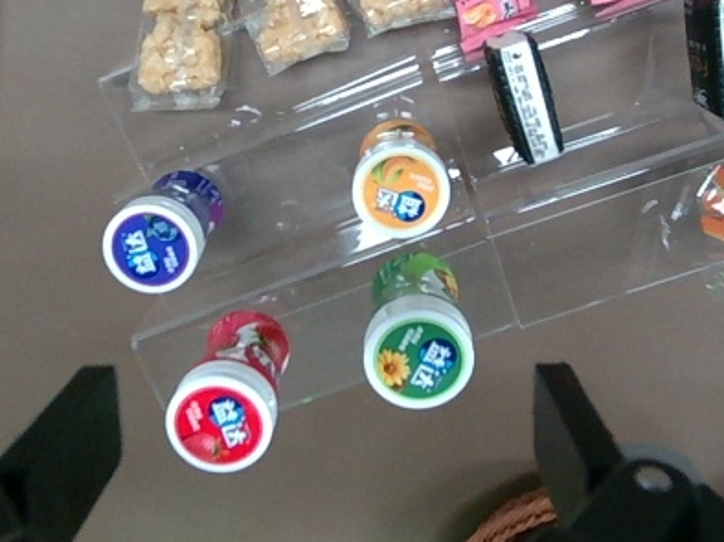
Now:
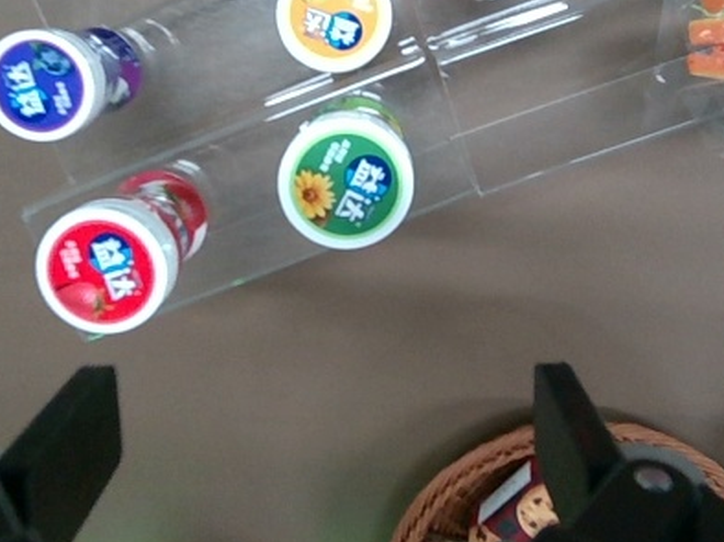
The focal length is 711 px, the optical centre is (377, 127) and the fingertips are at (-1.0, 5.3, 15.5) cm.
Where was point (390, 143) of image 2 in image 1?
[455, 327]
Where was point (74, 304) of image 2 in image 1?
[196, 450]
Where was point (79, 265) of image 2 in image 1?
[201, 420]
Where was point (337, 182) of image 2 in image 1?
[412, 359]
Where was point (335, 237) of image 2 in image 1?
[410, 399]
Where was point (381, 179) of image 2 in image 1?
[448, 356]
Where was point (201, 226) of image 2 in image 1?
[285, 358]
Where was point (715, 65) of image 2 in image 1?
out of view
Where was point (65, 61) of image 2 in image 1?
[173, 230]
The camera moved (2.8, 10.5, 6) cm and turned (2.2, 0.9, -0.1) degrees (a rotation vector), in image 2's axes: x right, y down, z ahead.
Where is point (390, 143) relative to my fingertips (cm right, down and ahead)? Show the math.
In image 1: (455, 327)
Lens distortion: small
With the camera's turn undone = (455, 327) rotated by (-2.2, -0.9, 0.1) degrees = (444, 357)
Parallax in y = 357 - 143 = 214 px
Pixels from centre = 357 - 127 = 230 px
Depth = (focal length * move down - pixels from centre * move ahead) / parallax = (711 * 10.5 - 230 * 6) / 214 = (7465.5 - 1380) / 214 = 6085.5 / 214 = 28.4 cm
Right of the camera = (x - centre x) * depth / focal length = (390 - 377) * 28.4 / 711 = 0.5 cm
Down from the camera = (y - centre y) * depth / focal length = (143 - 127) * 28.4 / 711 = 0.6 cm
From the fingertips = (right, down, depth) - fingertips = (0.5, 0.6, 28.4) - (-1.0, 5.3, 15.5) = (1.5, -4.7, 12.9) cm
Between the fingers? no
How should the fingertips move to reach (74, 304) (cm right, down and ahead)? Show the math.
In image 1: (196, 450)
Lens distortion: small
With the camera's turn undone = (196, 450) rotated by (-2.2, -0.9, 0.1) degrees = (180, 485)
Parallax in y = 485 - 304 = 181 px
Pixels from centre = 485 - 127 = 358 px
Depth = (focal length * move down - pixels from centre * move ahead) / parallax = (711 * 10.5 - 358 * 6) / 181 = (7465.5 - 2148) / 181 = 5317.5 / 181 = 29.4 cm
Right of the camera = (x - centre x) * depth / focal length = (74 - 377) * 29.4 / 711 = -12.5 cm
Down from the camera = (y - centre y) * depth / focal length = (304 - 127) * 29.4 / 711 = 7.3 cm
From the fingertips = (right, down, depth) - fingertips = (-12.5, 7.3, 29.4) - (-1.0, 5.3, 15.5) = (-11.5, 2.0, 13.9) cm
Between the fingers? no
